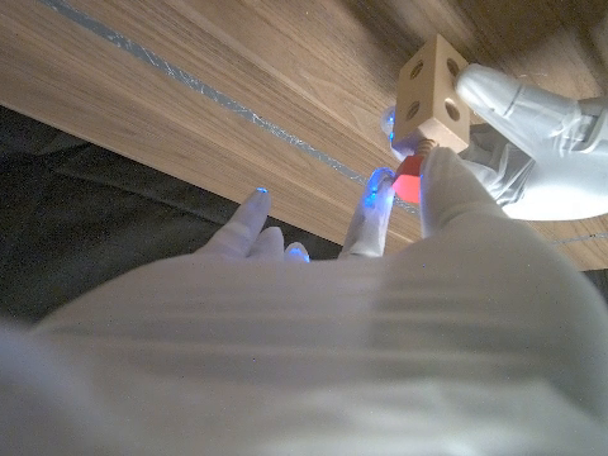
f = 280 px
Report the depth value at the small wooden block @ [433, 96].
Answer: 14.4 centimeters
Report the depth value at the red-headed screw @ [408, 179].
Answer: 14.8 centimeters
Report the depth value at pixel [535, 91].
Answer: 14.1 centimeters
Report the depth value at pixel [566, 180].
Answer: 16.8 centimeters
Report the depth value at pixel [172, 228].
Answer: 54.2 centimeters
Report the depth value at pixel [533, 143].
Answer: 15.5 centimeters
